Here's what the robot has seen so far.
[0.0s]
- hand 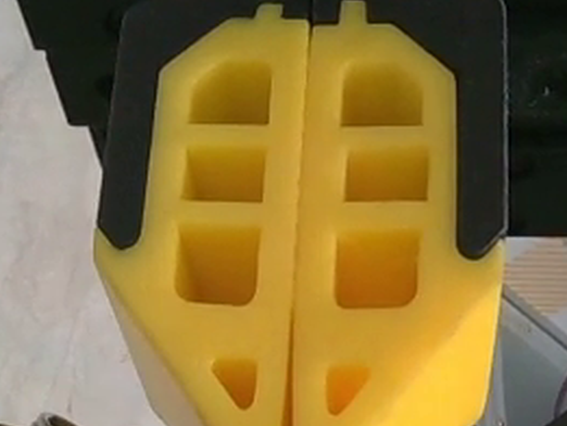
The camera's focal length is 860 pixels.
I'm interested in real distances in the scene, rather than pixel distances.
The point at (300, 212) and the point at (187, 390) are 2.5 centimeters apart.
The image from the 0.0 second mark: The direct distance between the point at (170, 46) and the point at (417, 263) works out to 4.5 centimeters.
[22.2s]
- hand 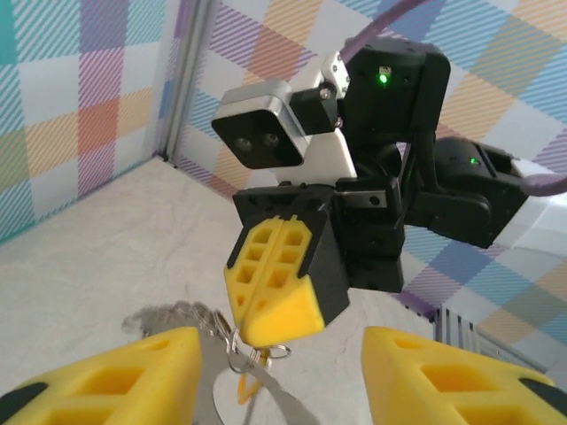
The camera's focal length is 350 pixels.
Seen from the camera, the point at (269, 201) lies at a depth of 21.4 centimeters.
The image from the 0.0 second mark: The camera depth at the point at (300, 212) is 10.4 centimeters.
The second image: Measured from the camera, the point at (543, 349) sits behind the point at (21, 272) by 25.9 centimeters.
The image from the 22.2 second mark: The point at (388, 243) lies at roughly 19.5 centimeters from the camera.
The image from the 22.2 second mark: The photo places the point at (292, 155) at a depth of 18.4 centimeters.
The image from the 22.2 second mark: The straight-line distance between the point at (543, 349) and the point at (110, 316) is 86.4 centimeters.
